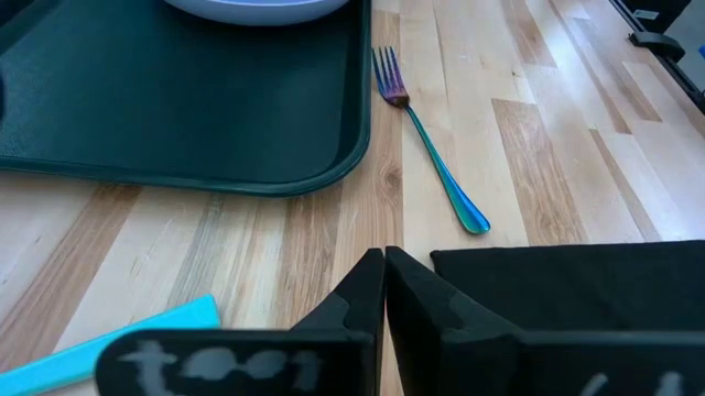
- true distance pixel (x=75, y=34) to pixel (x=501, y=91): 0.397 m
- pixel (x=20, y=196) depth value: 0.218 m
- depth to pixel (x=3, y=250): 0.197 m
- pixel (x=543, y=244) distance from pixel (x=192, y=140): 0.260 m
